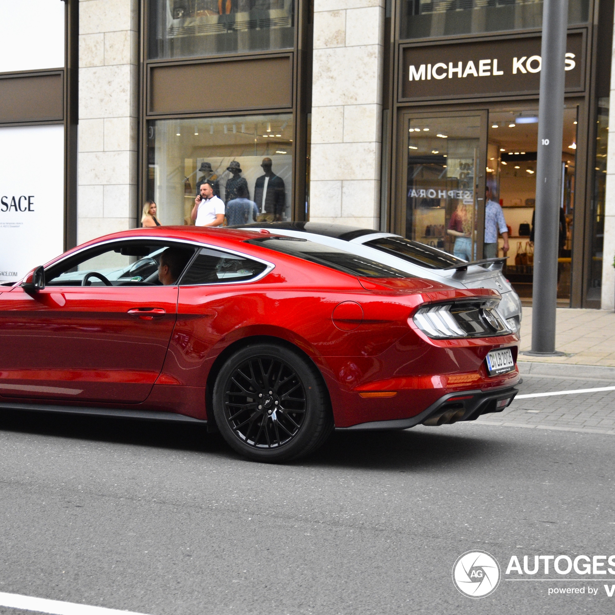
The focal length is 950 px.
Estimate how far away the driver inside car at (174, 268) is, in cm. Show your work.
Edges: (182, 248), (162, 284)
True size ≈ 27.0 cm
Size in pixels = √((182 − 162)² + (284 − 248)²) = 41 px
Depth = focal length × true size ÷ size in pixels = 950 × 27.0 ÷ 41 = 625.6 cm
